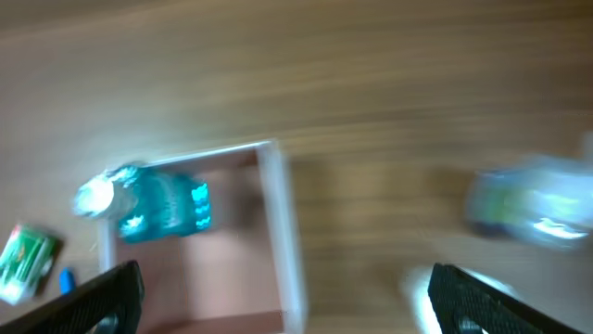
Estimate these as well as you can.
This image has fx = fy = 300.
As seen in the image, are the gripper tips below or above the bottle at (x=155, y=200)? below
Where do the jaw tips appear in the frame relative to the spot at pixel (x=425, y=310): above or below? above
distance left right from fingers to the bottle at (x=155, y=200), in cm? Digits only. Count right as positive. -13.0
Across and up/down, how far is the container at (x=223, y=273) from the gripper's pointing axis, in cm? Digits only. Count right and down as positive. -9.0, 21.1
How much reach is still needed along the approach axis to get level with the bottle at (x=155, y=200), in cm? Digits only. 16.7
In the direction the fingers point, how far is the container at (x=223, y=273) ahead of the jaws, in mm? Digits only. 218
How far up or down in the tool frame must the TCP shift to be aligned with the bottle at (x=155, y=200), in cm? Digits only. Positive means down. 7.4
